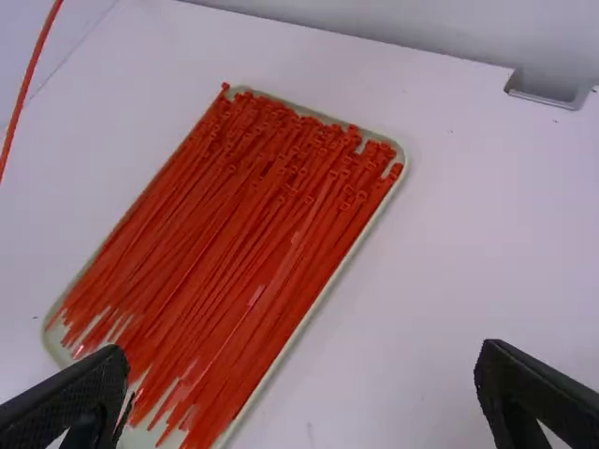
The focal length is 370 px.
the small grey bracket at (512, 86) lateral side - right
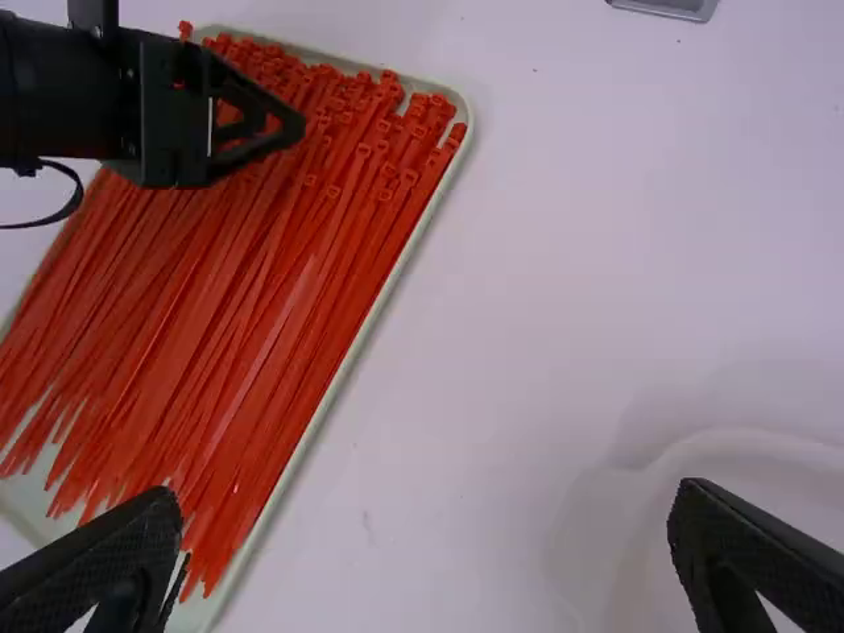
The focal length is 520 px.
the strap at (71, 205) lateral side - left
